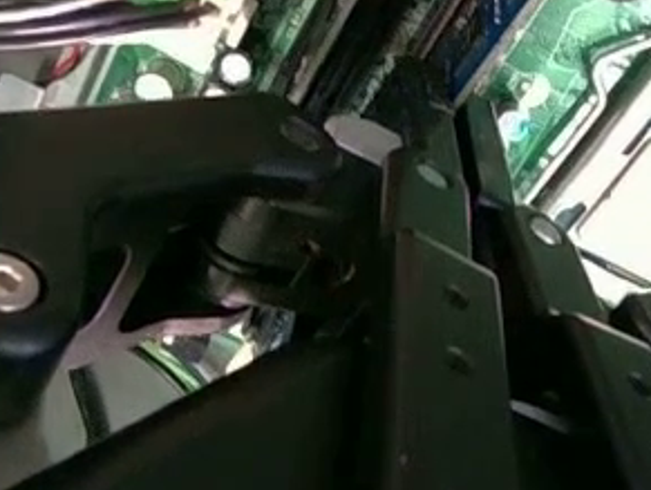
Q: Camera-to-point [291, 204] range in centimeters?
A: 11.5
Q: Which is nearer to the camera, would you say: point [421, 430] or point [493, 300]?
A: point [421, 430]
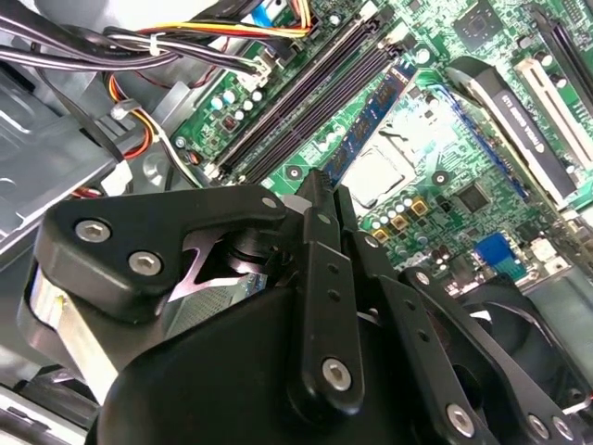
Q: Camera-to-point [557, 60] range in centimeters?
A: 21.4
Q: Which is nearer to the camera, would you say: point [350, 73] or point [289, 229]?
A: point [289, 229]
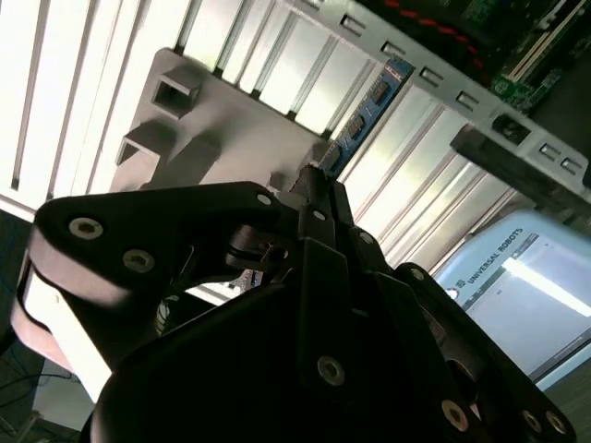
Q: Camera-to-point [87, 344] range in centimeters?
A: 6.8
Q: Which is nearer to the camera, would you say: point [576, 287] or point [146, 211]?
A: point [146, 211]
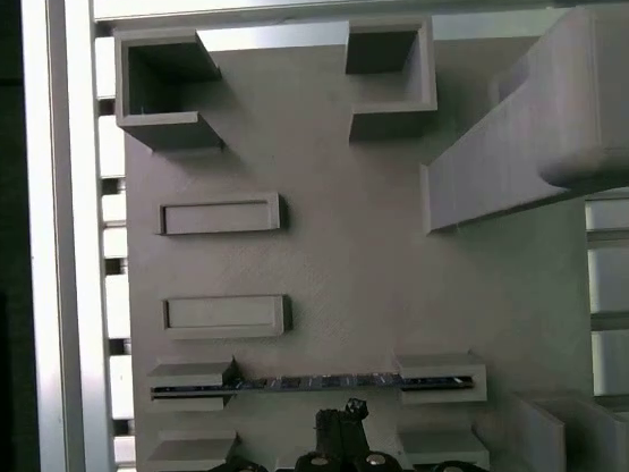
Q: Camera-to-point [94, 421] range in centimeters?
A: 21.6
